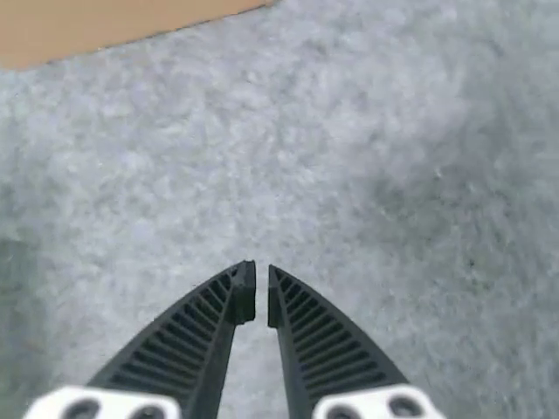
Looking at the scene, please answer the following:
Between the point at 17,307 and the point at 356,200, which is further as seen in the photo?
the point at 17,307

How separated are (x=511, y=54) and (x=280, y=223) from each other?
154 millimetres

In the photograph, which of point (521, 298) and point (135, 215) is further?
point (135, 215)

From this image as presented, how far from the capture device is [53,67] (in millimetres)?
263

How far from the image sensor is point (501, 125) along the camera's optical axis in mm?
206

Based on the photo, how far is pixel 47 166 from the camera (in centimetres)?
25.1

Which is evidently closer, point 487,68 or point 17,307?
point 487,68

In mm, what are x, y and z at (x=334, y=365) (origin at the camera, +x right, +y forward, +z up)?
(11, 89, -35)

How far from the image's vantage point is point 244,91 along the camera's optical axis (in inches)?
9.27

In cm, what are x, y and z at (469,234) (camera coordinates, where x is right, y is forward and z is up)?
(9.2, 20.1, -1.3)

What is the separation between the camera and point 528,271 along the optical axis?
0.634ft

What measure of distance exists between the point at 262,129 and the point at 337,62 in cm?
5.8

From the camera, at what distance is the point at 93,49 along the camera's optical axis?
260mm

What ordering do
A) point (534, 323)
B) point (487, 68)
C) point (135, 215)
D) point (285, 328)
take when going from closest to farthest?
1. point (285, 328)
2. point (534, 323)
3. point (487, 68)
4. point (135, 215)

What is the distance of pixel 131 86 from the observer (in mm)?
250

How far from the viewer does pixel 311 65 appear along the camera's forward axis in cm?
23.1

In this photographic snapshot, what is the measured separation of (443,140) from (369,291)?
3.53 inches

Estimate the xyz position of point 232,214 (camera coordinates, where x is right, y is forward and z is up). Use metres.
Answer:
(-0.032, 0.225, -0.003)

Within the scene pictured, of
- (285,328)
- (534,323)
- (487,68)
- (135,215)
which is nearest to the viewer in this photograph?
(285,328)

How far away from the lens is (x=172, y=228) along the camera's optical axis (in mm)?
230

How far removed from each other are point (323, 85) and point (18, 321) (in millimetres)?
230

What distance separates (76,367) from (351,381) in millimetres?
203

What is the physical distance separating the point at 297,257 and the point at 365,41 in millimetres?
130
